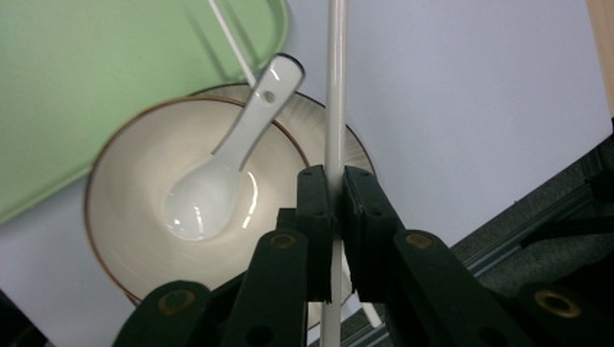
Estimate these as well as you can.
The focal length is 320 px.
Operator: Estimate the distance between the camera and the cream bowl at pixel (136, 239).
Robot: about 18.0 cm
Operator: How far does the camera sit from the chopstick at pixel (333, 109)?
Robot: about 9.9 cm
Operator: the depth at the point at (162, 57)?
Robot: about 20.4 cm
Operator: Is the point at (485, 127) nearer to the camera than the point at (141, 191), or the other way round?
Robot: the point at (141, 191)
